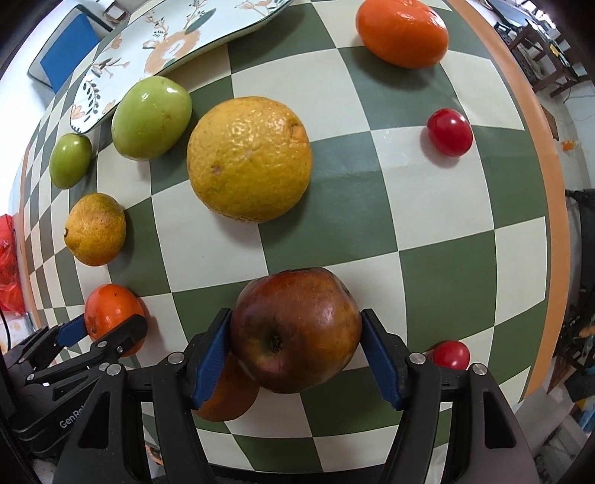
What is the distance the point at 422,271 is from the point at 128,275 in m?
0.212

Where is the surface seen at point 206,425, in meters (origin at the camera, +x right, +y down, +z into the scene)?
(-0.084, 0.162, 0.158)

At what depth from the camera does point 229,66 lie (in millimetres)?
121

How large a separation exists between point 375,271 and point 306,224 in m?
0.046

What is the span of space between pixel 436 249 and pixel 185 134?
17.9 centimetres

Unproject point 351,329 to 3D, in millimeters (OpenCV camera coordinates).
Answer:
(23, 32, 90)

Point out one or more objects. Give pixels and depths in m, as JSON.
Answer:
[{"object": "dark red apple", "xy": [295, 328], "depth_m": 0.084}]

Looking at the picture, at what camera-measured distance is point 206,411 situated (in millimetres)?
102

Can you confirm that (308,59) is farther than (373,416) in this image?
No

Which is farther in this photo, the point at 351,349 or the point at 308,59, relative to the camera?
the point at 308,59

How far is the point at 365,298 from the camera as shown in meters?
0.125

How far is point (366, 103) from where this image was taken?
11.3 cm

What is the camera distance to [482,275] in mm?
112

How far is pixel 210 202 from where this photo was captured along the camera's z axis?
0.327ft

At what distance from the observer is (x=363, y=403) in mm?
133

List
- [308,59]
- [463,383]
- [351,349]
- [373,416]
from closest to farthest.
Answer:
[463,383] → [351,349] → [308,59] → [373,416]

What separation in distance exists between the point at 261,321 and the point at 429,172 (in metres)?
0.121

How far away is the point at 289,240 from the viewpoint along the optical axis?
12.8 centimetres
